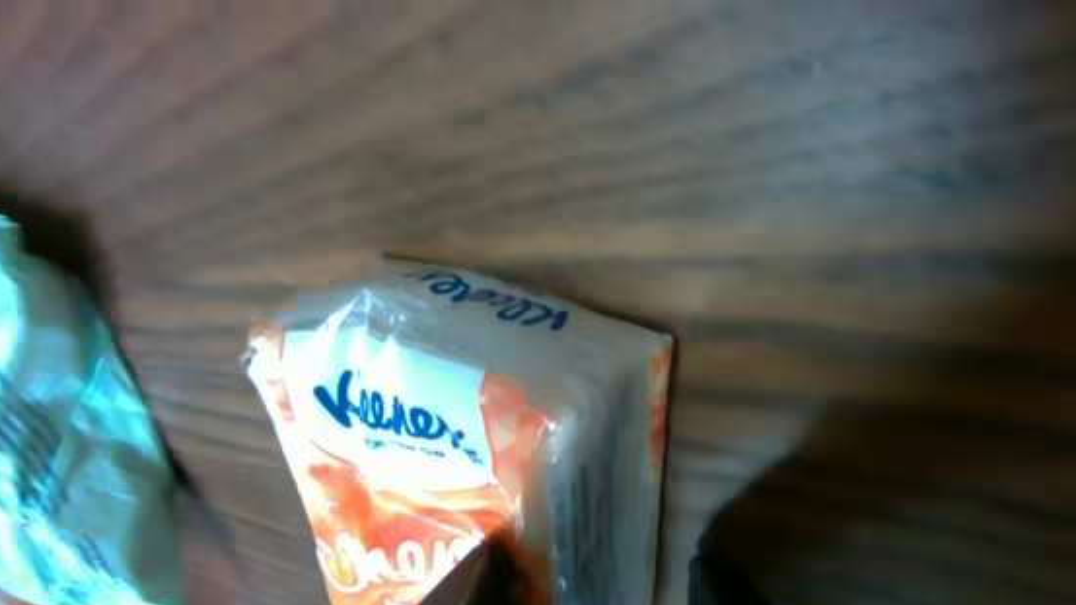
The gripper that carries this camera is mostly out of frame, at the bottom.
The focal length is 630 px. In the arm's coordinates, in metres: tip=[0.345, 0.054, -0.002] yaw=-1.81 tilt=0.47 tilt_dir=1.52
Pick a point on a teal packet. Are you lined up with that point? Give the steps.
Teal packet: at (84, 547)
Where the gripper would land: (601, 578)
Offset right in the picture ≈ -0.151 m
Offset up in the picture ≈ -0.055 m (as if seen from straight overhead; perspective puts the point's pixel above the landing spot)
Picture right, in the arm's axes = (cos(yaw), sin(yaw)) = (cos(-1.81), sin(-1.81)) = (-0.237, -0.972)
Picture up, in the arm's axes = (-sin(yaw), cos(yaw)) = (0.972, -0.237)
Move = offset right × picture right + offset up × picture up = -0.151 × (-0.237, -0.972) + (-0.055) × (0.972, -0.237) = (-0.018, 0.160) m
Target = tip + move = (0.345, 0.054) + (-0.018, 0.160) = (0.327, 0.214) m
Length of the move = √((-0.018)² + 0.160²) = 0.161 m
Lined up (within 0.02 m)? 0.161 ≥ 0.02, so no
